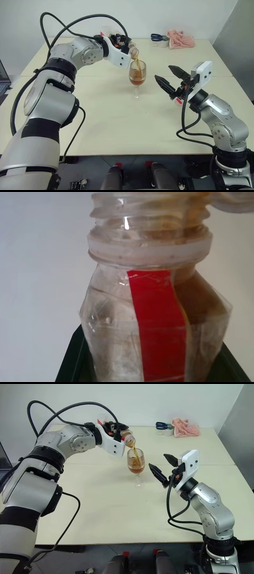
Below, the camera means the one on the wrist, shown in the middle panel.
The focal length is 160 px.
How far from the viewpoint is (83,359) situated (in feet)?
0.201

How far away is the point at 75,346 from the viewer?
0.212ft

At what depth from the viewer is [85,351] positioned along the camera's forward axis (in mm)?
63

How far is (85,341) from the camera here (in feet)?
0.214

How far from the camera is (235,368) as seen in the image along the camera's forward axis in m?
0.063
